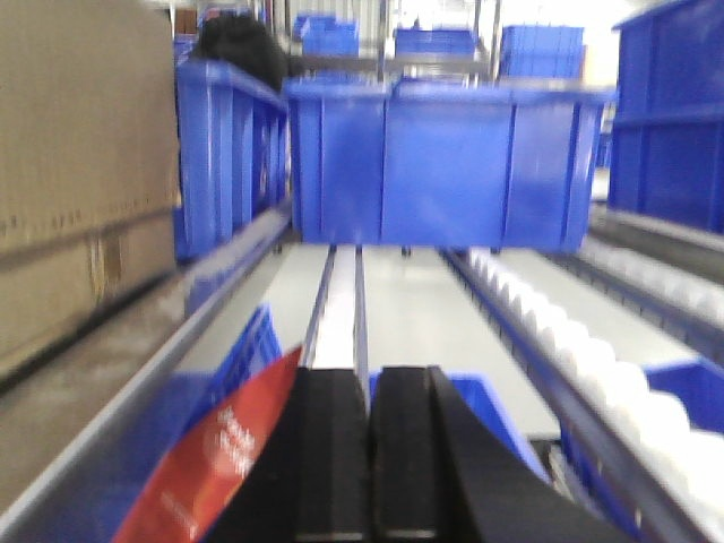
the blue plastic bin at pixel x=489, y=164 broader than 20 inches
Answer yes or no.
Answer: no
